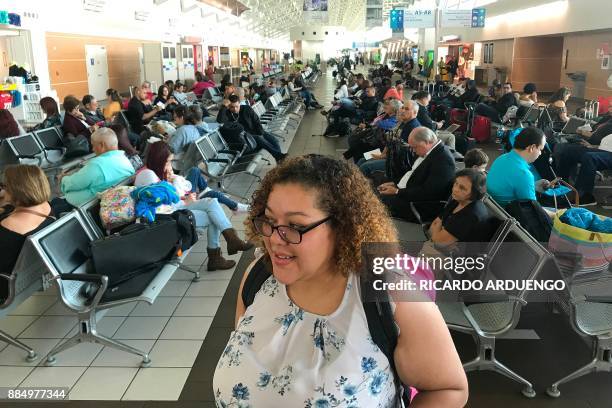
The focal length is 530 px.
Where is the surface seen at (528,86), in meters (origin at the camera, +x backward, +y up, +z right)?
(-11.78, 2.62, 4.96)

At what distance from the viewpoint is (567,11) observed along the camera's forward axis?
16.9m

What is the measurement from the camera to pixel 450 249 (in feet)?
11.6

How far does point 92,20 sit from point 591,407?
1926 cm

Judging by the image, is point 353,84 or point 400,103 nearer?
point 400,103

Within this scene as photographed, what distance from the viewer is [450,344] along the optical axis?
51.5 inches

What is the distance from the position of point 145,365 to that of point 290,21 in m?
61.7

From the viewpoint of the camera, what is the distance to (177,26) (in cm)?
2600

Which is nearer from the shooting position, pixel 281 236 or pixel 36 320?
pixel 281 236

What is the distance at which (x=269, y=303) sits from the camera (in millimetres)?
1524

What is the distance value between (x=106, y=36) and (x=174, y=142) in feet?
48.0

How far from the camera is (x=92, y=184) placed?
4.69 metres

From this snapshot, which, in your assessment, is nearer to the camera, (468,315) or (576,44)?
(468,315)

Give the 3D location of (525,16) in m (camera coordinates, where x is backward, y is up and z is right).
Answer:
(-20.77, 7.37, 8.62)

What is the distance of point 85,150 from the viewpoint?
784 cm

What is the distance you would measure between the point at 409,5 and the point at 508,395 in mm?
30356

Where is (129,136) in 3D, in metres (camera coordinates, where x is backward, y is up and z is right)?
(-9.06, 1.16, -3.03)

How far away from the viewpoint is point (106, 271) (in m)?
3.43

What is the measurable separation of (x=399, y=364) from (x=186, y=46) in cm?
2643

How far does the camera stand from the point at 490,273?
3.46 m

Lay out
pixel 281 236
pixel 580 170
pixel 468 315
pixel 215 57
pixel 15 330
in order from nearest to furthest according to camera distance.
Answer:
pixel 281 236
pixel 468 315
pixel 15 330
pixel 580 170
pixel 215 57

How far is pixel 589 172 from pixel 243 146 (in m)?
4.83

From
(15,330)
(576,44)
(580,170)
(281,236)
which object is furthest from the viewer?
(576,44)
